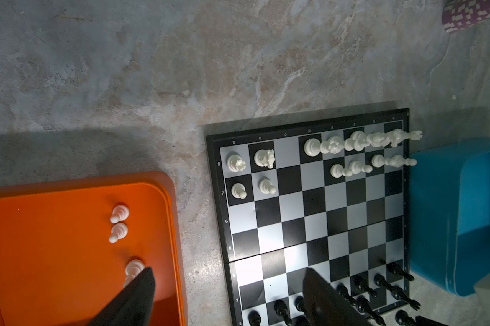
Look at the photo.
Which half of the photo, left or right, would you crop off to keep the part of the black-and-grey checkered chessboard at column 330, row 225?
Left

If this photo were printed on thin paper and viewed from the printed side, on which side would the orange tray at column 46, row 266 be: right or left?
Left

Would the orange tray at column 46, row 266 be right of centre in a horizontally flipped copy of this image?
Yes

